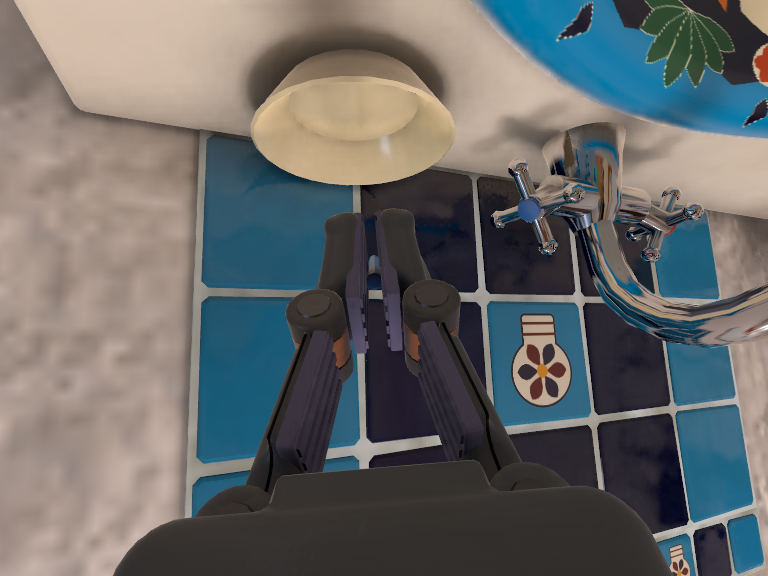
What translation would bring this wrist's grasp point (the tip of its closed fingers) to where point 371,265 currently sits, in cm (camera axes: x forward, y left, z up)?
(2.9, 0.1, 0.1)

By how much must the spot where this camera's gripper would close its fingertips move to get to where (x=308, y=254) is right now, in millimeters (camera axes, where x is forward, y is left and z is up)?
(128, 46, 14)

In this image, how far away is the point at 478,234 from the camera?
0.320 m

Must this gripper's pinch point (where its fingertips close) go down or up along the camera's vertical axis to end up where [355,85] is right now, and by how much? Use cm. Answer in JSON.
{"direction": "up", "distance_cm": 9.8}

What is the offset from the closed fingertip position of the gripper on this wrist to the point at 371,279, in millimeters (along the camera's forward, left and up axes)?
(-4, 0, -6)

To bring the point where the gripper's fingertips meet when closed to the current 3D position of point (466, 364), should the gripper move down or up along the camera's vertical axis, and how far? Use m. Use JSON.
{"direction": "down", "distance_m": 0.026}

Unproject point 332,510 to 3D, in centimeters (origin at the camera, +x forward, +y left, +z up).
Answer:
(5.5, 0.7, -3.0)

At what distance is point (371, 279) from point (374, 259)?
6.2cm

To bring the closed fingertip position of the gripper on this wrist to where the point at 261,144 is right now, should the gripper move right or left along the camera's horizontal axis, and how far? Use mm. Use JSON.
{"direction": "left", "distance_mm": 65}

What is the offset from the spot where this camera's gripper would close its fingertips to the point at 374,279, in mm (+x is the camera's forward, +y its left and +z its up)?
(-4, -1, -6)

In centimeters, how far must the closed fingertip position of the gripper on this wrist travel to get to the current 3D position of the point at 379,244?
1.1

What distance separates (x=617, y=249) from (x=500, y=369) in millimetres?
117

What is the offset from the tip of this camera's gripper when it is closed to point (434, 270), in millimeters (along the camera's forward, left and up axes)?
(162, -41, 5)

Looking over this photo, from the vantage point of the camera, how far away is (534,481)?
0.212 ft

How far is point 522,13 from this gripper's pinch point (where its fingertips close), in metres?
0.116

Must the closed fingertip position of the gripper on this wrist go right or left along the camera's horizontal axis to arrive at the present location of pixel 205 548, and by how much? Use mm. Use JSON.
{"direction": "left", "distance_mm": 19}

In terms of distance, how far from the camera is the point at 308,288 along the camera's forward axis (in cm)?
26.1

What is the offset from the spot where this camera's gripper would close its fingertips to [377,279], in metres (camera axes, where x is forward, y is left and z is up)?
(-0.004, -0.002, -0.006)

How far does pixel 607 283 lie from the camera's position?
253 millimetres

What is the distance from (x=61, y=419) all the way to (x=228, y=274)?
0.366 feet
